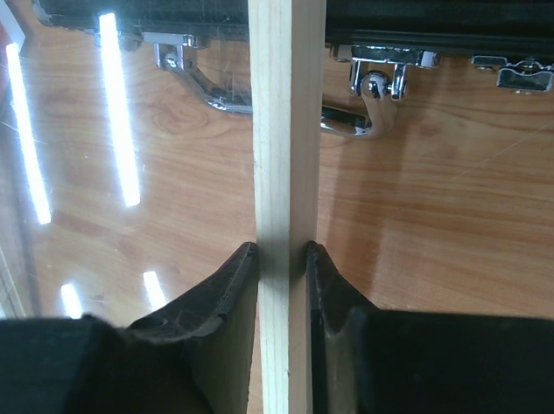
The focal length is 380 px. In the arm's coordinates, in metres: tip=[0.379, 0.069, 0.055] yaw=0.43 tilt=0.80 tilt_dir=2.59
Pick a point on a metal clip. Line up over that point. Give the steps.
Metal clip: at (526, 76)
Spot straight below the gripper: (322, 226)
Offset right in the image: about 0.078 m
Offset up in the image: about 0.062 m
Image right, in the arm's axes = (cos(yaw), sin(yaw)) = (cos(0.43), sin(0.43)) = (0.909, 0.417)
Image up, in the arm's axes = (-sin(yaw), cos(yaw)) = (-0.417, 0.909)
Move = offset right * image right + offset up * image up = 0.078 * (0.909, 0.417) + 0.062 * (-0.417, 0.909) = (0.045, 0.089) m
New position = tip + move = (0.379, 0.069) + (0.045, 0.089) = (0.424, 0.158) m
Distance to move = sqrt(0.045^2 + 0.089^2) = 0.100 m
Lined up before moving (within 0.02 m)? 0.100 >= 0.02, so no
